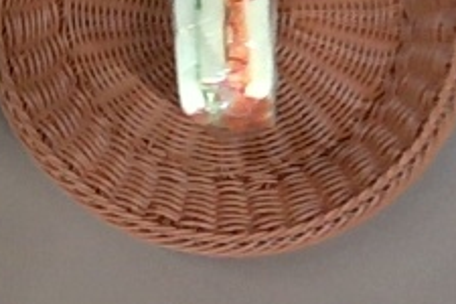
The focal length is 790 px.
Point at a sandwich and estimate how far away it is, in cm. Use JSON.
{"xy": [221, 1], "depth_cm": 41.9}
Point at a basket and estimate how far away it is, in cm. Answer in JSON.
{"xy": [98, 25], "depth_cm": 50.8}
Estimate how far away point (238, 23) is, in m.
0.41
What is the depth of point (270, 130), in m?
0.51
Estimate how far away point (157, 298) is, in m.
0.57
